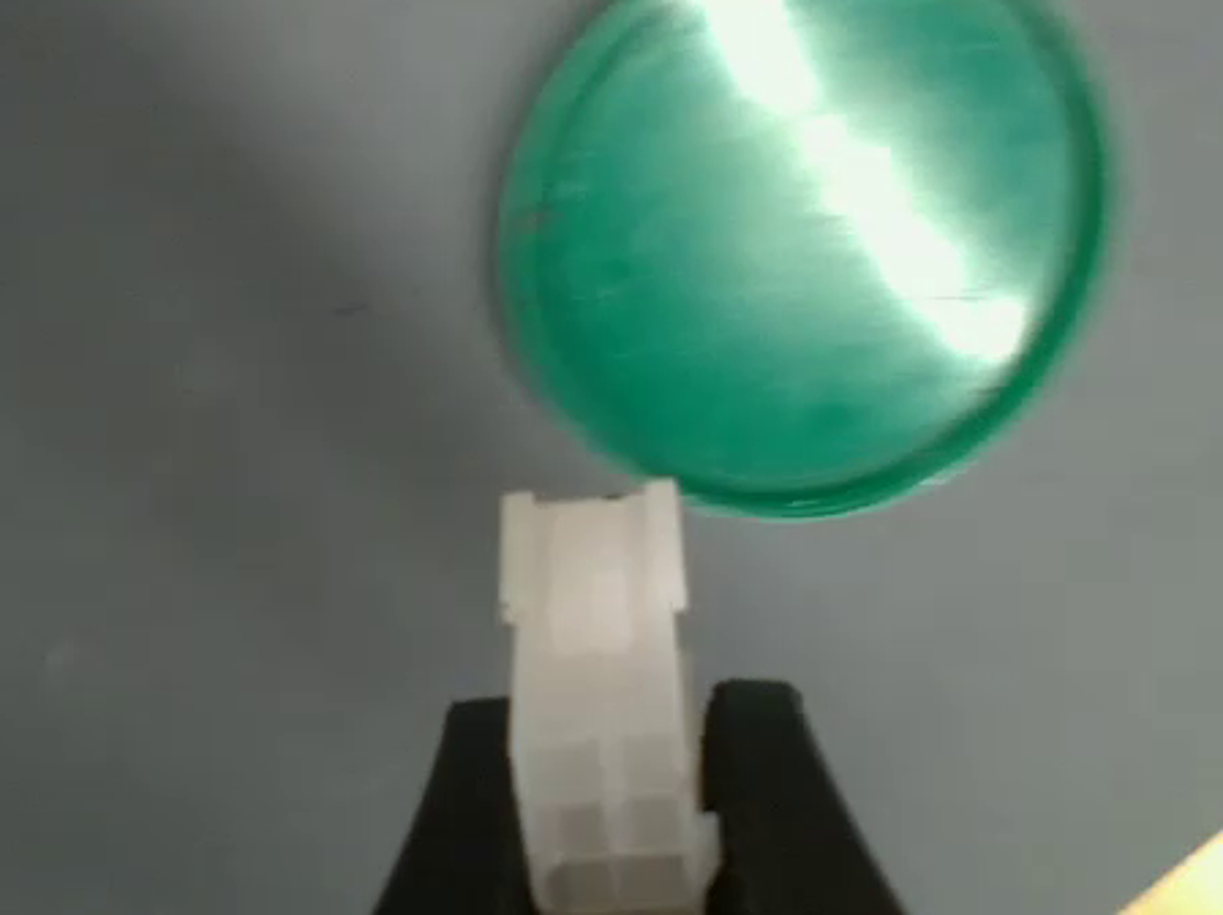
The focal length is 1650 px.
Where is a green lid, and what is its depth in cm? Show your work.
Position in the image: (804, 200)
Opposite edges: (551, 79), (1067, 337)
Apparent size = √((1067 − 551)² + (337 − 79)²) = 577 px
True size ≈ 8.6 cm
Depth = focal length × true size / apparent size = 1650 × 8.6 / 577 = 24.6 cm
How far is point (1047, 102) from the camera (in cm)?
23.4
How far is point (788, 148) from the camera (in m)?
0.231
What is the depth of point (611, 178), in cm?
22.9
